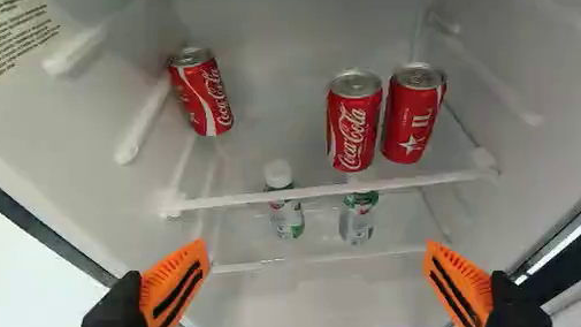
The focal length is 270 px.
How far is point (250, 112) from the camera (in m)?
0.518
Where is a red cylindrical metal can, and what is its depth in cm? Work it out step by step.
Pixel: (353, 123)
Opposite edges: (345, 171), (357, 71)
Apparent size = √((357 − 345)² + (171 − 71)²) = 101 px
True size ≈ 11.1 cm
Depth = focal length × true size / apparent size = 270 × 11.1 / 101 = 29.7 cm
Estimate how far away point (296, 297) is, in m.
0.605
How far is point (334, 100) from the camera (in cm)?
27.5
